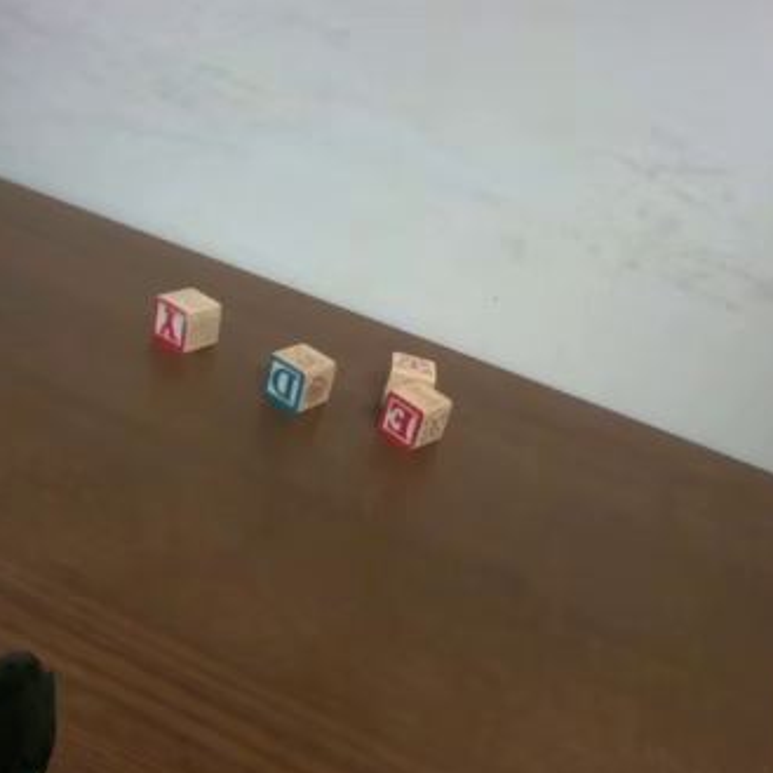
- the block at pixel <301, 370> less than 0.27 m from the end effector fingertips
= no
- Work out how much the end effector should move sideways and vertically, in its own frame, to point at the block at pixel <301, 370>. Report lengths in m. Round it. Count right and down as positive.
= (-0.07, 0.10)
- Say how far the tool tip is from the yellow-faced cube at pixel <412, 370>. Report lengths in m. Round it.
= 0.42
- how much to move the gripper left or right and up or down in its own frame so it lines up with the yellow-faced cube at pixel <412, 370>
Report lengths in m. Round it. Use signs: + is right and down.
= (-0.01, 0.11)
